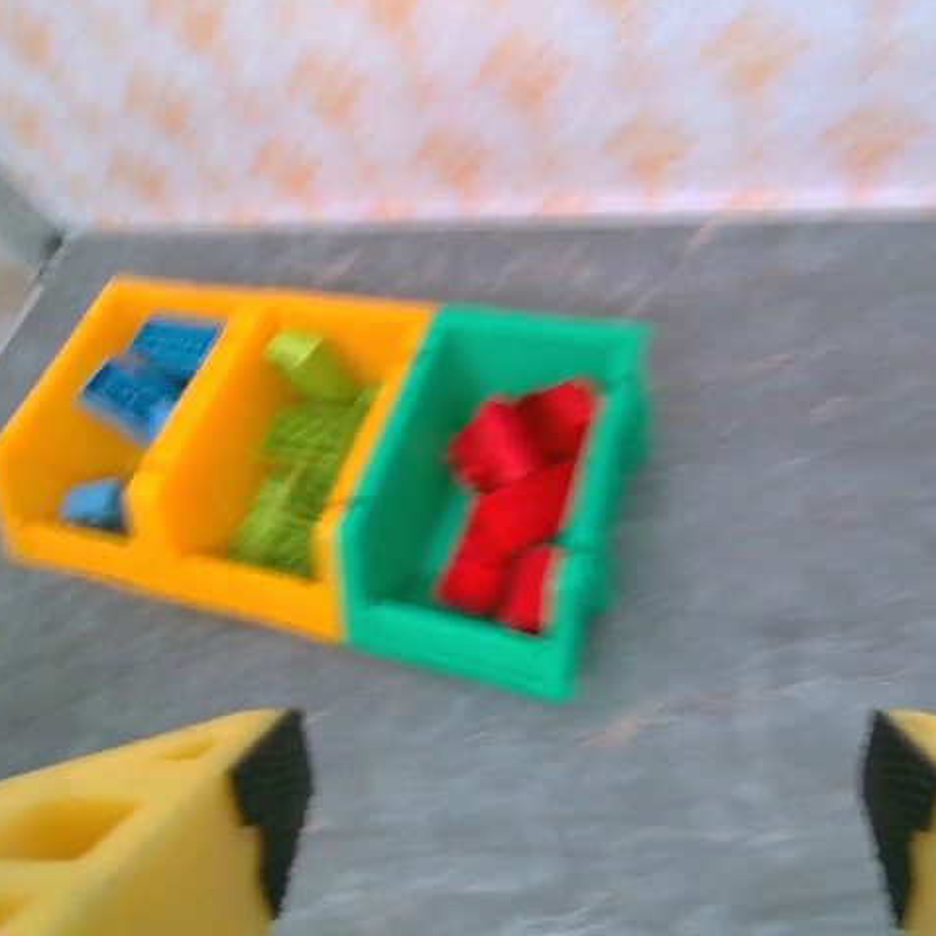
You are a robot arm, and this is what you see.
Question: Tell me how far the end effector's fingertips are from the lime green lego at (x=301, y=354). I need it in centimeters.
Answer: Approximately 40 centimeters.

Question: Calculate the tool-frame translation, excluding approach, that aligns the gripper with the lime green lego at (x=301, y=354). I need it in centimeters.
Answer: Left: 16 centimeters / down: 7 centimeters.

